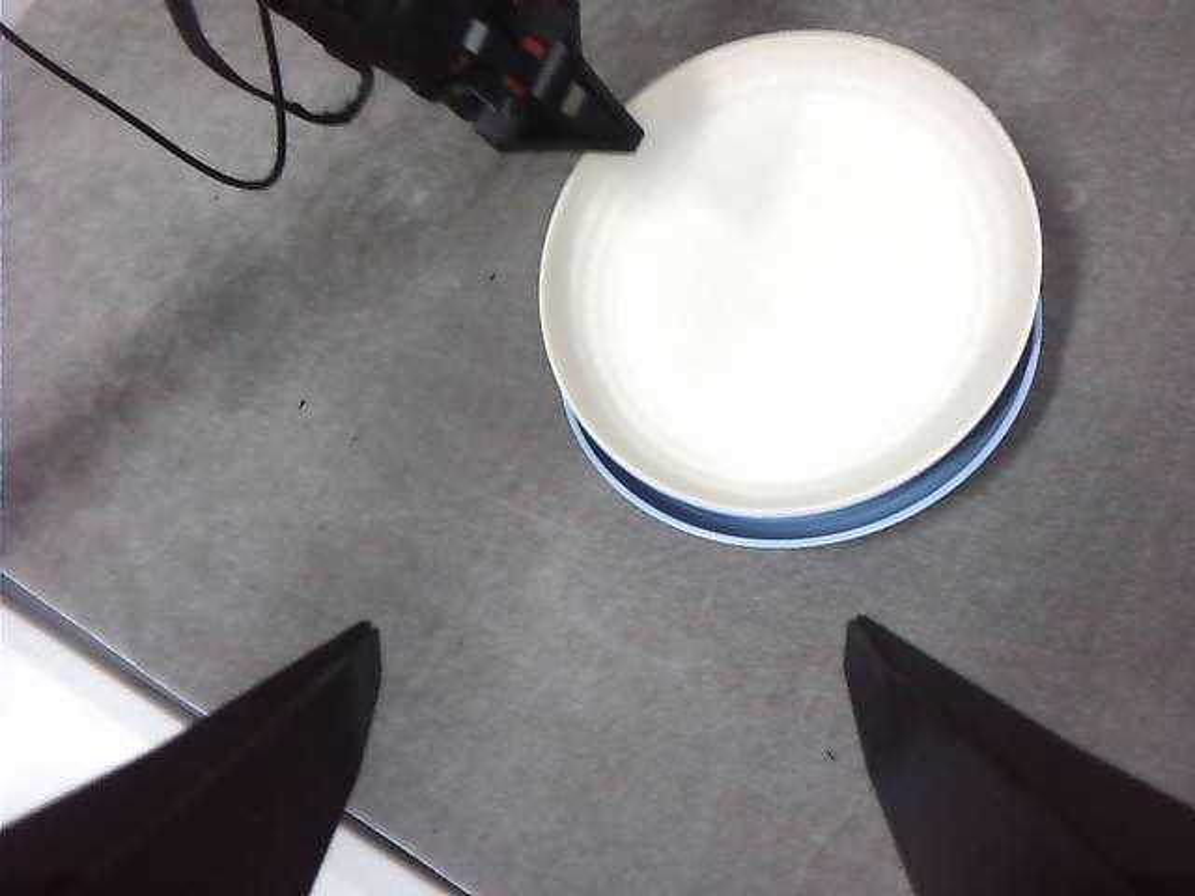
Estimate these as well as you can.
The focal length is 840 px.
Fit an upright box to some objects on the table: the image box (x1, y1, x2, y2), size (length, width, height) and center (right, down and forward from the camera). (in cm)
blue plate: [564, 304, 1044, 549], [18.3, 6.8, 2.7], [8.8, 0.8, 33.7] cm

